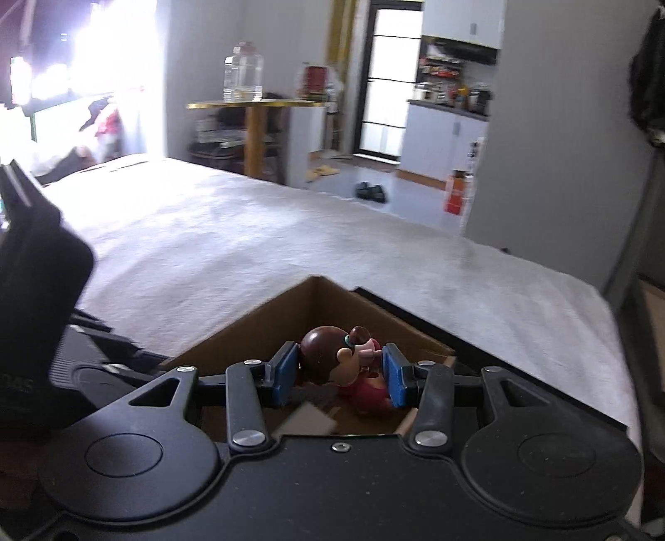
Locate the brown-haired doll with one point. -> column 333, row 360
